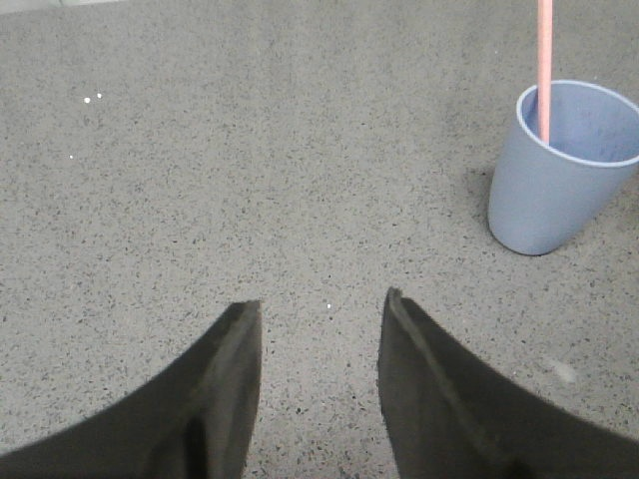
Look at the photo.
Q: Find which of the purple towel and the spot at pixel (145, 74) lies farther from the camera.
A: not found
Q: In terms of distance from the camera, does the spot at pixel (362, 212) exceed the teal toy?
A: no teal toy visible
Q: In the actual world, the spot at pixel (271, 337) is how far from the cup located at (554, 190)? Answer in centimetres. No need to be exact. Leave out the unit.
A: 19
